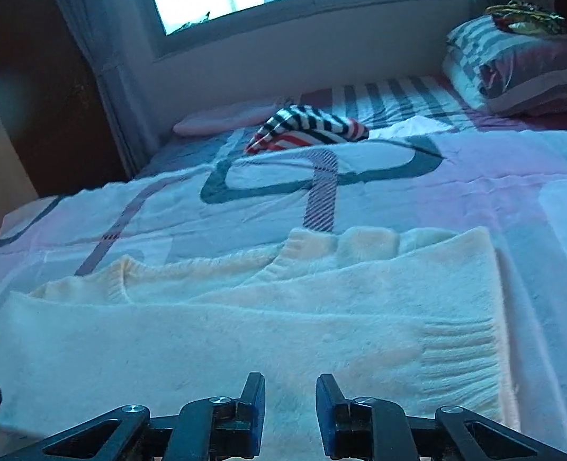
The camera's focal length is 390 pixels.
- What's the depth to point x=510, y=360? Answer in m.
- 0.16m
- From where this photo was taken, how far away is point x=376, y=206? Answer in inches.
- 12in
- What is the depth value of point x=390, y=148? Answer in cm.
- 40cm
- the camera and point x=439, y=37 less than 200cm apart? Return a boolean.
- true
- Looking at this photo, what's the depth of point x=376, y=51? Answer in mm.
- 1666mm
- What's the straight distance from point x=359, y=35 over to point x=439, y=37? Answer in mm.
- 368mm
